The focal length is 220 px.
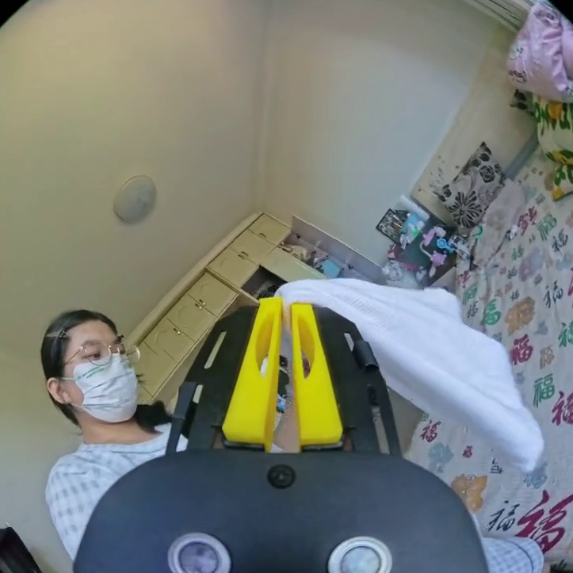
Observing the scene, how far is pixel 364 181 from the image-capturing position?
6.745 ft

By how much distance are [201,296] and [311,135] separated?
7.133ft

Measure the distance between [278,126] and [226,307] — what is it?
2127 millimetres

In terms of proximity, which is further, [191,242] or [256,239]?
[256,239]

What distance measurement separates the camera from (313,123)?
1883 mm

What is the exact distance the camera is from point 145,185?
1.477m

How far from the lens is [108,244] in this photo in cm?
143.0

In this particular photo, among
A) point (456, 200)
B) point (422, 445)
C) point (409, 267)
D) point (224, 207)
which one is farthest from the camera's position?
point (224, 207)

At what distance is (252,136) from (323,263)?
186.3cm

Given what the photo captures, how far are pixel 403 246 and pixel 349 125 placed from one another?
1.239m

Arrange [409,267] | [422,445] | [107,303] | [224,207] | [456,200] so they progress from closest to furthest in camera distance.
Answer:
1. [422,445]
2. [456,200]
3. [107,303]
4. [409,267]
5. [224,207]

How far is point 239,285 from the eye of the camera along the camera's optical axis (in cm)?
265.7

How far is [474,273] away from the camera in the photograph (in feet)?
3.719

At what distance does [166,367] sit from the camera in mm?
2197

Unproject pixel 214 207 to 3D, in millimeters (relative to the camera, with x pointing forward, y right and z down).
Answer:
(2375, -809, -905)

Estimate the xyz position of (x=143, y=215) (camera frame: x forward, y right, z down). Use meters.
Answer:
(1.618, -1.206, -0.618)

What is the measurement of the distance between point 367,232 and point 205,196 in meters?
1.829

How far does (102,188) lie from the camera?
1.159m

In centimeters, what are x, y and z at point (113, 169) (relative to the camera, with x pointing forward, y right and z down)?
(115.9, -118.9, -84.3)

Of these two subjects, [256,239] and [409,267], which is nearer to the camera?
[409,267]

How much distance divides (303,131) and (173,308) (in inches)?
96.25

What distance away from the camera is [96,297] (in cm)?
152.1

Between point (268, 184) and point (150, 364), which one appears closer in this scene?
point (150, 364)
